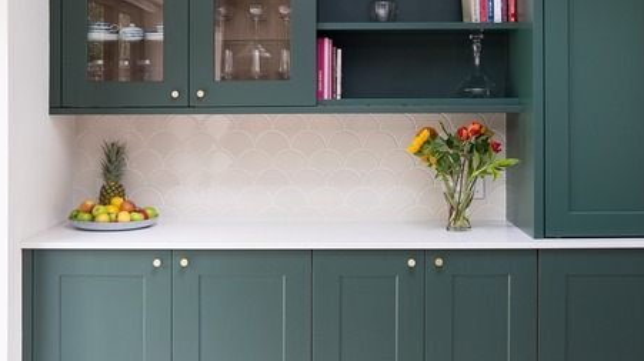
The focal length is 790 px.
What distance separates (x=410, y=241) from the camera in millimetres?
2797

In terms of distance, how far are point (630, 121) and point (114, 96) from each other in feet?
6.38

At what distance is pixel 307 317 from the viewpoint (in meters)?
2.80

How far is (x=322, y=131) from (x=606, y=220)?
48.7 inches

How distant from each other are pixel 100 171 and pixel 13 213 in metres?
0.68

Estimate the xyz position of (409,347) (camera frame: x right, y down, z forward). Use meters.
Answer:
(0.31, 0.59, 2.79)

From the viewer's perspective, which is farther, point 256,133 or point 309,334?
point 256,133

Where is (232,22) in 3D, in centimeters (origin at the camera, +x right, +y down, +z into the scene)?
(-35, -61, 306)

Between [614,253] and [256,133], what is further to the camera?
[256,133]

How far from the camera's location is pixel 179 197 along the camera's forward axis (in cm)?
344

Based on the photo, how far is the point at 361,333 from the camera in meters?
2.80

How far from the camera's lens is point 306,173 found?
340cm

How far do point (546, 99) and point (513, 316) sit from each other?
0.79 m

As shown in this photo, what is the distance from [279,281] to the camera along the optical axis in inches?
111

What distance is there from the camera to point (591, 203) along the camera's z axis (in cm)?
281

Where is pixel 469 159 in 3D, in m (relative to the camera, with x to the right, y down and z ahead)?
(0.58, -0.08, 3.09)

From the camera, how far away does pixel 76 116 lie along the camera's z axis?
11.2ft

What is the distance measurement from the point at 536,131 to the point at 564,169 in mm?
170

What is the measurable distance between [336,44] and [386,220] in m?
0.78

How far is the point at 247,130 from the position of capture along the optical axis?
341cm

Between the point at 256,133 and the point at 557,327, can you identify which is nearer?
the point at 557,327
